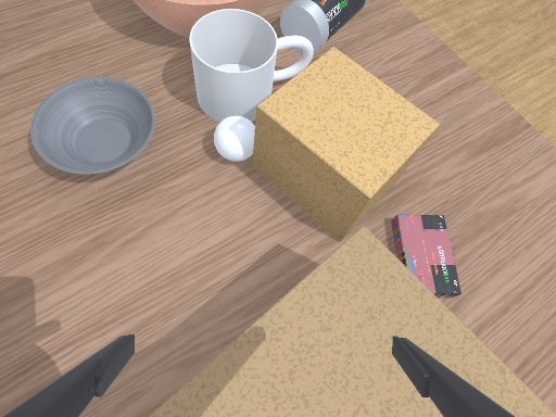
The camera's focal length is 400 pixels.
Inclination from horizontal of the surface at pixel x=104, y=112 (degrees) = 43 degrees
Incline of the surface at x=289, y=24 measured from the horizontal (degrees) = 90 degrees
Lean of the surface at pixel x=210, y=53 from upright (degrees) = 0 degrees
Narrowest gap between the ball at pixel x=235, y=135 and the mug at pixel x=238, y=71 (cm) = 1.0 cm
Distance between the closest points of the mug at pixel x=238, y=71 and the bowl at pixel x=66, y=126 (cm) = 4.4 cm
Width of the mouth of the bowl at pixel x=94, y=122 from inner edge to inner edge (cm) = 9.5 cm
